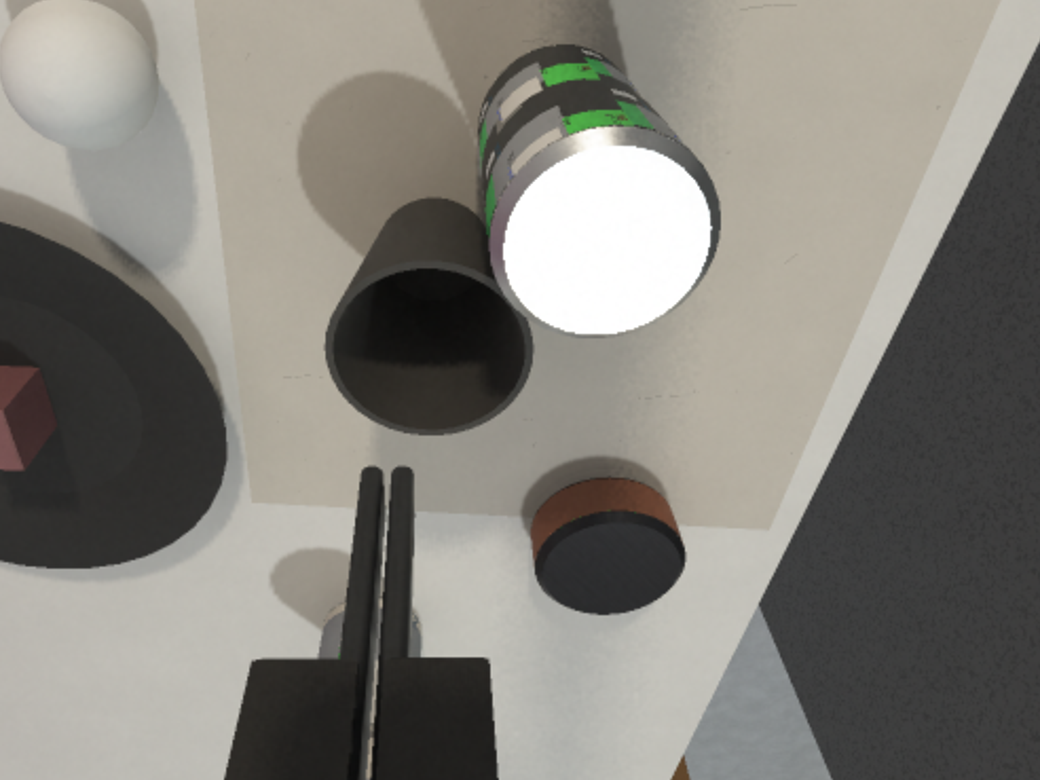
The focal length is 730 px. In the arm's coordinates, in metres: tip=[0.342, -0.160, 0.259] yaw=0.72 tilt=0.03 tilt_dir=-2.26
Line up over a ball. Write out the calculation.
Ball: at (79, 72)
Where the gripper would land: (425, 147)
Gap right in the picture ≈ -0.118 m
Gap up in the picture ≈ 0.040 m
Picture right, in the arm's axes = (cos(yaw), sin(yaw)) = (cos(0.72), sin(0.72)) = (0.752, 0.659)
Picture up, in the arm's axes = (-sin(yaw), cos(yaw)) = (-0.659, 0.752)
Move = gap right × picture right + gap up × picture up = -0.118 × (0.752, 0.659) + 0.040 × (-0.659, 0.752) = (-0.115, -0.048) m
Goal = tip + move = (0.342, -0.160) + (-0.115, -0.048) = (0.227, -0.208) m
Distance to move = √((-0.115)² + (-0.048)²) = 0.125 m
Lined up before the move (within 0.02 m)? 0.125 ≥ 0.02, so no
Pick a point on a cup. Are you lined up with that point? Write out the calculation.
Cup: at (428, 326)
Where the gripper would land: (425, 147)
Gap right in the picture ≈ 0.001 m
Gap up in the picture ≈ -0.076 m
Picture right, in the arm's axes = (cos(yaw), sin(yaw)) = (cos(0.72), sin(0.72)) = (0.752, 0.659)
Picture up, in the arm's axes = (-sin(yaw), cos(yaw)) = (-0.659, 0.752)
Move = gap right × picture right + gap up × picture up = 0.001 × (0.752, 0.659) + (-0.076) × (-0.659, 0.752) = (0.051, -0.056) m
Goal = tip + move = (0.342, -0.160) + (0.051, -0.056) = (0.393, -0.216) m
Distance to move = √(0.051² + (-0.056)²) = 0.076 m
Lined up (within 0.02 m)? 0.076 ≥ 0.02, so no
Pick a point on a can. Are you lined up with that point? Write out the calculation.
Can: at (590, 197)
Where the gripper would land: (425, 147)
Gap right in the picture ≈ 0.049 m
Gap up in the picture ≈ 0.025 m, after correcting for the viewing angle (in raw pixels, the point is below the landing spot)
Picture right, in the arm's axes = (cos(yaw), sin(yaw)) = (cos(0.72), sin(0.72)) = (0.752, 0.659)
Picture up, in the arm's axes = (-sin(yaw), cos(yaw)) = (-0.659, 0.752)
Move = gap right × picture right + gap up × picture up = 0.049 × (0.752, 0.659) + 0.025 × (-0.659, 0.752) = (0.020, 0.051) m
Goal = tip + move = (0.342, -0.160) + (0.020, 0.051) = (0.362, -0.109) m
Distance to move = √(0.020² + 0.051²) = 0.055 m
Lined up (within 0.02 m)? 0.055 ≥ 0.02, so no
